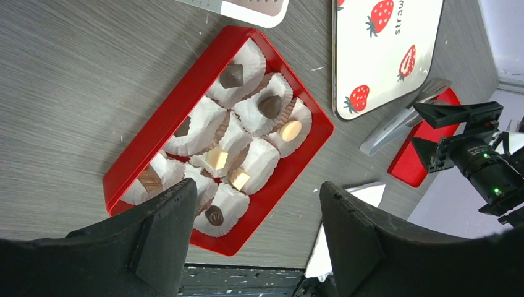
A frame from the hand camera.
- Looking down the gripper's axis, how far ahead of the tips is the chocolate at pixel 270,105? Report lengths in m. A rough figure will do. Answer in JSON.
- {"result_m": 0.20}
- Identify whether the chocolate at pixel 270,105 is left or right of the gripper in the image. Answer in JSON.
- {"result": "right"}
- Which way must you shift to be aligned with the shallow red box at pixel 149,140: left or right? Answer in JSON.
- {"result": "left"}
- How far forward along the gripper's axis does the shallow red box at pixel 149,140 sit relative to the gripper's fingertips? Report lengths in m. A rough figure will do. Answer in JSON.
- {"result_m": 0.11}
